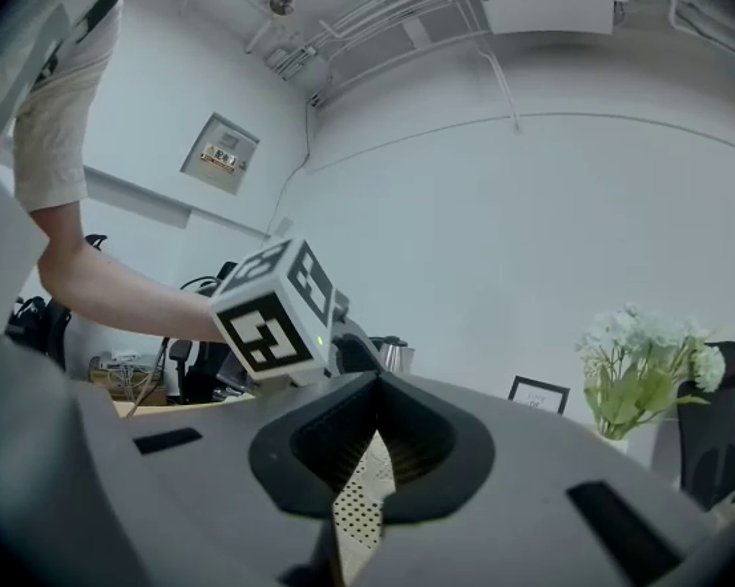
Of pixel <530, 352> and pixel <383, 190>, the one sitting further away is pixel <383, 190>.
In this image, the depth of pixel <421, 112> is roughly 90.9 cm.
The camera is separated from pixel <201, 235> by 110.6 cm.
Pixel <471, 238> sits 73.1 cm from the camera.
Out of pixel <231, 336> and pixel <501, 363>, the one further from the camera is pixel <501, 363>.
